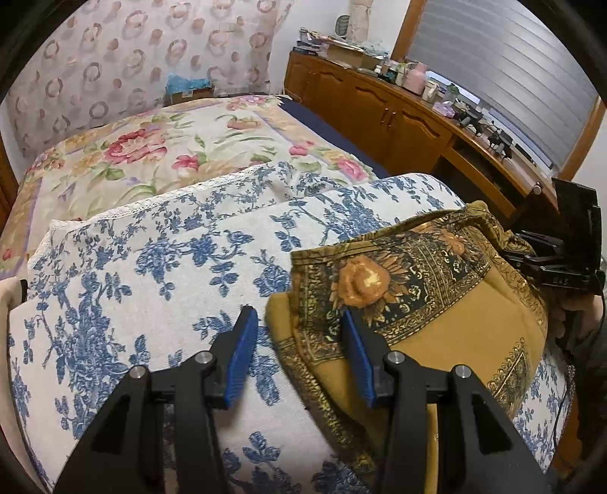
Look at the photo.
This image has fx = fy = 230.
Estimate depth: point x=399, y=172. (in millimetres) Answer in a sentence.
Relative to the camera, point x=399, y=172 sits at a depth of 1248 mm.
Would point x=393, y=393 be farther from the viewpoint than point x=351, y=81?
Nope
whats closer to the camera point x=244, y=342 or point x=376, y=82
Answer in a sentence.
For point x=244, y=342 versus point x=376, y=82, closer to the camera is point x=244, y=342.
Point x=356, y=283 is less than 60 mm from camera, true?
Nope
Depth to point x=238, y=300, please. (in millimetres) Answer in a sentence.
The estimated depth of point x=238, y=300 from the camera is 135 mm.
